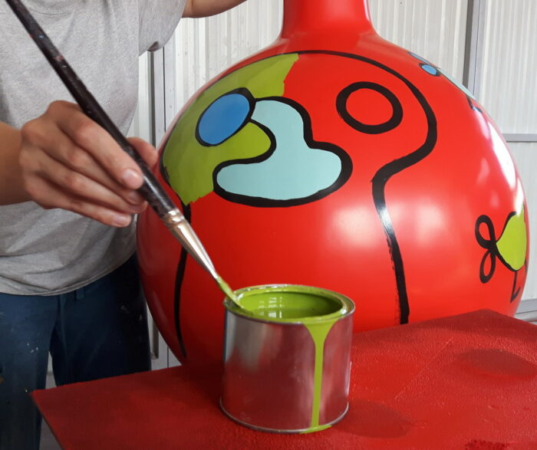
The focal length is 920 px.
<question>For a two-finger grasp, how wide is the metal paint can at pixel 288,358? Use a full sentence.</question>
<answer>A gripper closing on the metal paint can at pixel 288,358 needs an opening of about 98 mm.</answer>
